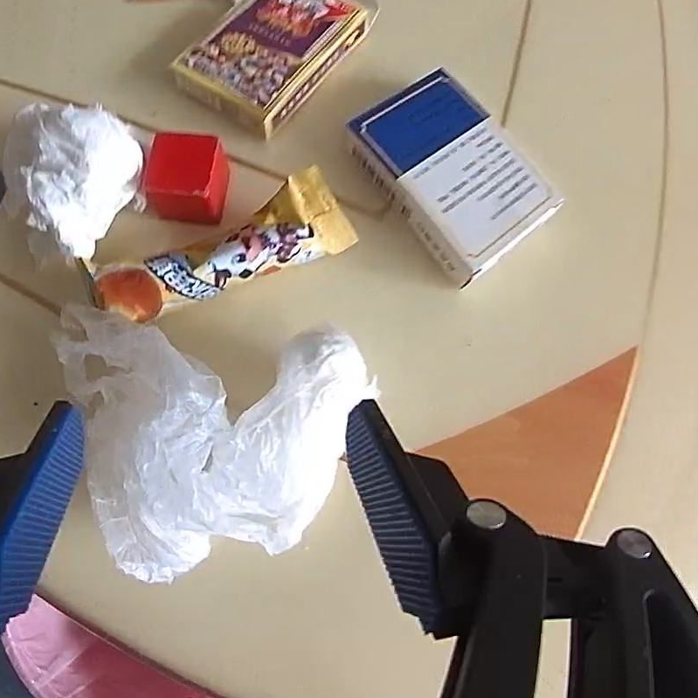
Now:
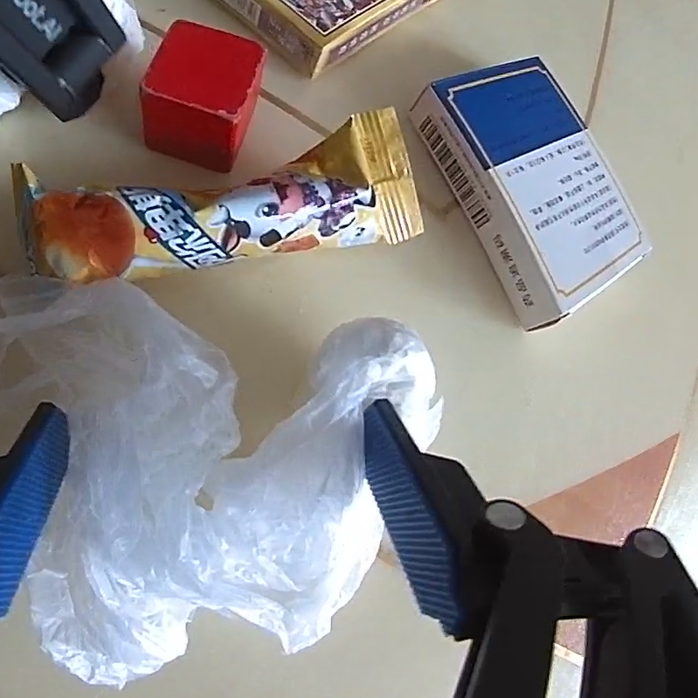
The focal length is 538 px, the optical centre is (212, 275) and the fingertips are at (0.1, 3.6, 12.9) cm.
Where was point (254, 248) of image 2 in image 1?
[238, 281]
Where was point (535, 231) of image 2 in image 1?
[443, 214]
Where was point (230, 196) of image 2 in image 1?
[214, 253]
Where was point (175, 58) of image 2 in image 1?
[157, 161]
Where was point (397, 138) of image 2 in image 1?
[322, 184]
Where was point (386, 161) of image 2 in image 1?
[318, 201]
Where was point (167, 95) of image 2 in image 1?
[158, 189]
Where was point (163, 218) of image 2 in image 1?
[175, 277]
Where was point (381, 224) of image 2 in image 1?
[323, 245]
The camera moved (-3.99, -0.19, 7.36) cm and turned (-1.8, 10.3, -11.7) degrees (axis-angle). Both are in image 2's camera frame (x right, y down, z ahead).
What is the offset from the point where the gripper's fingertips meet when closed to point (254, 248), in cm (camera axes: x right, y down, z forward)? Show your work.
In image 1: (238, 281)
Lens distortion: small
With the camera's turn undone = (238, 281) rotated by (1.8, -10.3, 11.7) degrees = (141, 259)
Disparity in x = 141 - 254 = -113 px
Pixels from centre = 141 - 212 = -71 px
Depth = (focal length * move right - pixels from centre * move ahead) / disparity = (538 * (-3.99) - (-71) * 7.36) / (-113) = (-2146.62 - (-522.56)) / (-113) = -1624.06 / (-113) = 14.4 cm
Right of the camera = (x - centre x) * depth / focal length = (254 - 212) * 14.4 / 538 = 1.1 cm
Down from the camera = (y - centre y) * depth / focal length = (248 - 275) * 14.4 / 538 = -0.7 cm
Offset = (right, down, depth) - fingertips = (1.1, -0.7, 14.4) - (0.1, 3.6, 12.9) = (1.0, -4.3, 1.5) cm
Is that point where the fingertips would close? no
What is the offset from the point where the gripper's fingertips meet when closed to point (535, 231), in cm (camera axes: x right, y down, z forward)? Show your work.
In image 1: (443, 214)
Lens distortion: too large to triangulate
Depth ≈ 14.4 cm
Right of the camera ≈ 10.0 cm
Down from the camera ≈ -1.4 cm
Offset = (right, down, depth) - fingertips = (10.0, -1.4, 14.4) - (0.1, 3.6, 12.9) = (9.9, -5.0, 1.5) cm
Is that point where the fingertips would close? no
